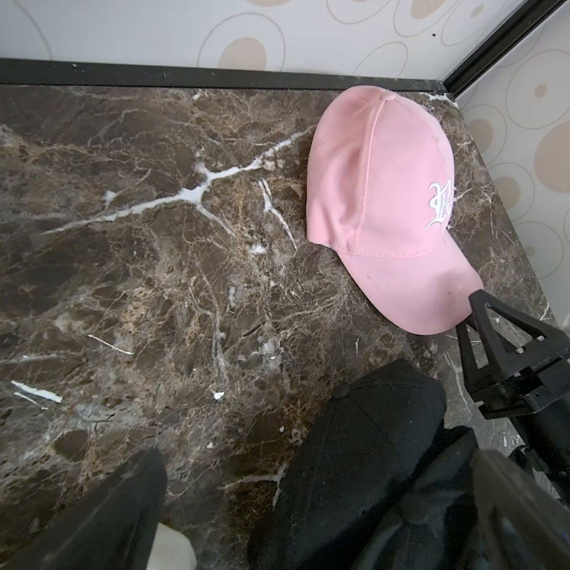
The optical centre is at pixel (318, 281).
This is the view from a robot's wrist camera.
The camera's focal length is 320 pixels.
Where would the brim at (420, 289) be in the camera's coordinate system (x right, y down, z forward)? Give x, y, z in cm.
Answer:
(10.7, 0.6, 33.0)
